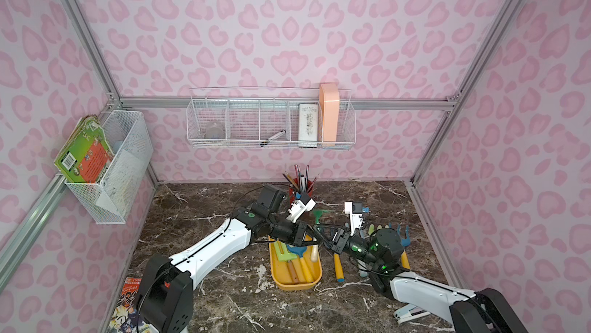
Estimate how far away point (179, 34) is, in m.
0.825
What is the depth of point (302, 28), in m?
0.821
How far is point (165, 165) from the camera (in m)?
1.212
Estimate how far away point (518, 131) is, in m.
0.767
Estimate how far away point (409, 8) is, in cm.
78.0
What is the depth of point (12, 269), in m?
0.555
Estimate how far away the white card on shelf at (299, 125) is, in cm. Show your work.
Physical size ~ 14.6 cm
Edge pixels: (299, 104), (299, 146)
Size in pixels = 146 - 104 = 42 px
Focal length ~ 270 px
Depth = focal length * physical size / size in pixels = 270 * 14.6 / 42 = 93.9 cm
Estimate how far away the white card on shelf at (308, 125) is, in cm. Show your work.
Physical size ~ 15.1 cm
Edge pixels: (308, 104), (308, 146)
Size in pixels = 146 - 104 = 42 px
Depth = focal length * physical size / size in pixels = 270 * 15.1 / 42 = 97.1 cm
